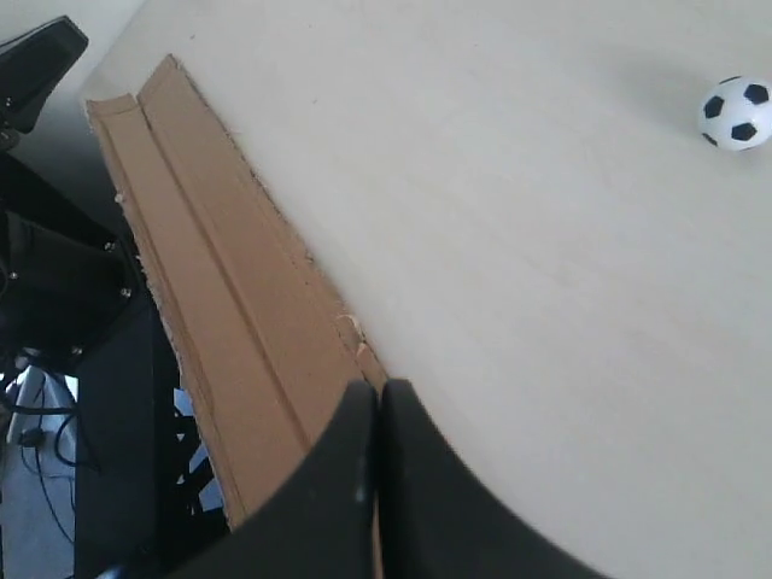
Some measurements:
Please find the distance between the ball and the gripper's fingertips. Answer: 10.0 in
